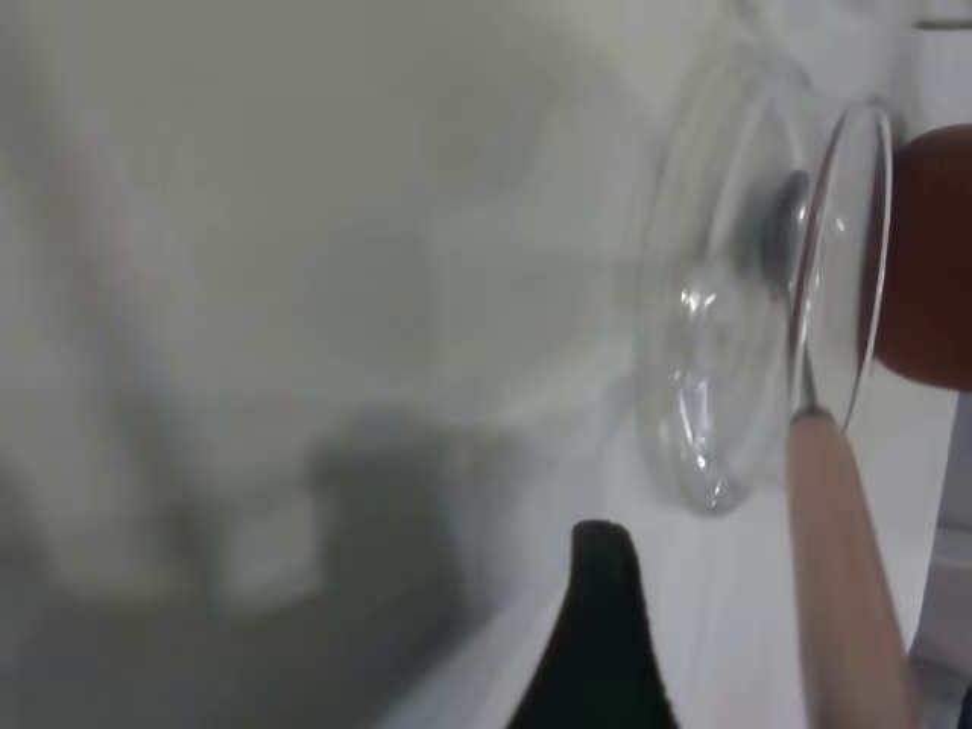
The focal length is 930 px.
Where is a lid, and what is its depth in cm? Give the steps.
Position in the image: (761, 227)
Edge pixels: (734, 505), (785, 58)
Size in the image = sqrt((785 - 734)^2 + (505 - 58)^2) = 450 px
Real size ≈ 10.3 cm
Distance from the camera = focal length * real size / size in the image = 930 * 10.3 / 450 = 21.3 cm
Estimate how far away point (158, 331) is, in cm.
7.7
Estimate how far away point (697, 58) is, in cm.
16.3
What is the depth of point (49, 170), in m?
0.066
